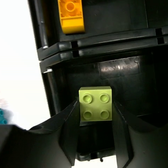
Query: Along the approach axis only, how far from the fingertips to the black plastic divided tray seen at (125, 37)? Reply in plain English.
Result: In the gripper's forward direction, the gap from the tips to the black plastic divided tray seen at (125, 37) measures 4.5 centimetres.
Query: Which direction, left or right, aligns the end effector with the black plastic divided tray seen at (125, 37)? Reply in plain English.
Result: With respect to the fingers, the black plastic divided tray seen at (125, 37) is located on the right.
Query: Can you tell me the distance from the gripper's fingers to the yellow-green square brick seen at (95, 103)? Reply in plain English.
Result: Distance from the claw tips to the yellow-green square brick seen at (95, 103) is estimated at 1.5 centimetres.
